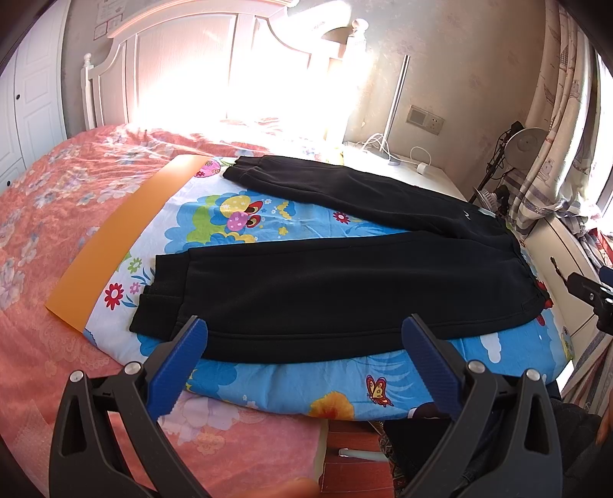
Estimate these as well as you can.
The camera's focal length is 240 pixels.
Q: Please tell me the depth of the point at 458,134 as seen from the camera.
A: ~84.5 cm
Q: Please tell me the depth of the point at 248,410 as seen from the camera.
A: ~22.4 cm
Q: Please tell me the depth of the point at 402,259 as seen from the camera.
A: ~39.7 cm
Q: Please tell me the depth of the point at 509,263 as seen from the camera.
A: ~43.2 cm
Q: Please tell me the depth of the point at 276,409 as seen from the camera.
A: ~22.5 cm
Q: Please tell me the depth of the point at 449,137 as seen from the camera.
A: ~86.8 cm
